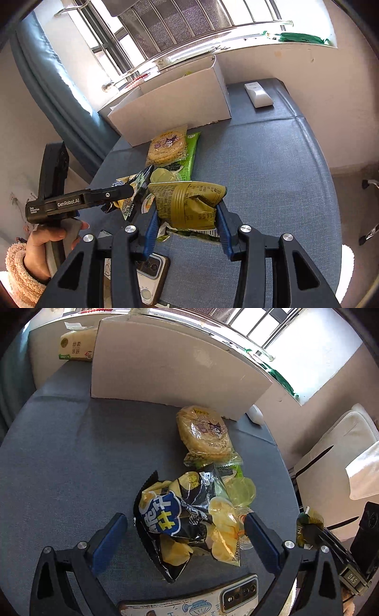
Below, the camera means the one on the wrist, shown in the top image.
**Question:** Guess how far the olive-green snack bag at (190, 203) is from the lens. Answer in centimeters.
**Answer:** 9.4

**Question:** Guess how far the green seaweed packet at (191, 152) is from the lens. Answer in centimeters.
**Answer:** 25.2

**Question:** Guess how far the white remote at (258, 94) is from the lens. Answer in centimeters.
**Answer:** 26.8

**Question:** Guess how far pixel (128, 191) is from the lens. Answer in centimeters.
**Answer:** 17.8

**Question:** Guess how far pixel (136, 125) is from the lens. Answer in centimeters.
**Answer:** 34.1

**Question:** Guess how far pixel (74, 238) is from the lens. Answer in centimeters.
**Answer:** 13.3

